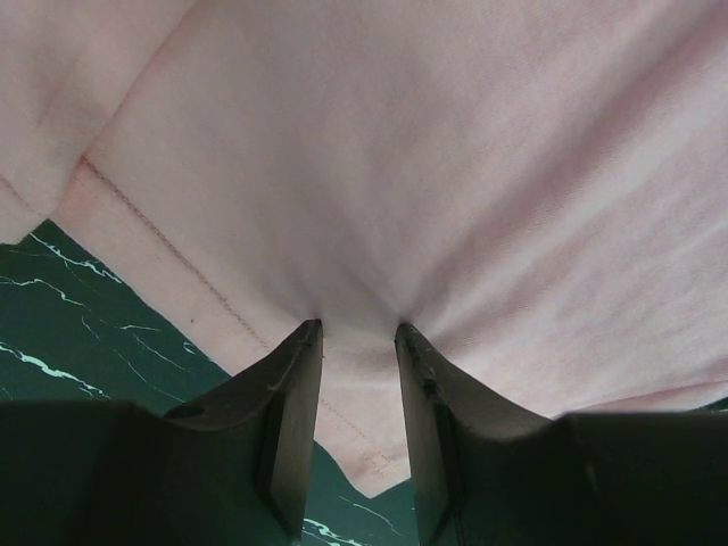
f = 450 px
Which is at less depth: the surface at 669,296 or the surface at 697,97? the surface at 697,97
Order the surface at 217,331 and the surface at 286,478 by distance to the camera: which is closest? the surface at 286,478
Tell me the distance between the camera and the surface at 324,66. 10.1 cm
